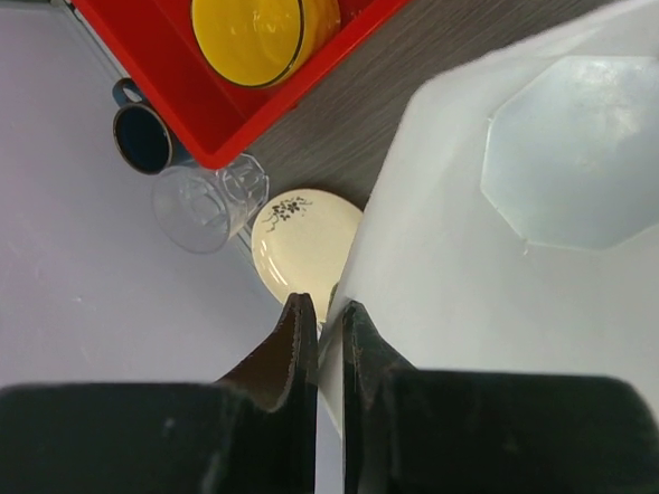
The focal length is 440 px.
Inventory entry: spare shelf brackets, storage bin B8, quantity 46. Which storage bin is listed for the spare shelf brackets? The spare shelf brackets are listed in storage bin B8.
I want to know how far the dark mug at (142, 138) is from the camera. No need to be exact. Around 40 centimeters
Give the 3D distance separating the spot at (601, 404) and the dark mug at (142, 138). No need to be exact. Around 43 centimeters
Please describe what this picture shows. A dark two-fingered gripper is at the edge of a large white object, with a small plate, a clear cup, a dark mug and a red tray holding a yellow cup nearby.
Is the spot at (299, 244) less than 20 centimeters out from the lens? No
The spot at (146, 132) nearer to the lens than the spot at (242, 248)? Yes
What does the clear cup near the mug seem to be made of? Glass or clear plastic
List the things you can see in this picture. Red tray, yellow cup, dark mug, clear cup, small patterned plate, large white object, gripper fingers
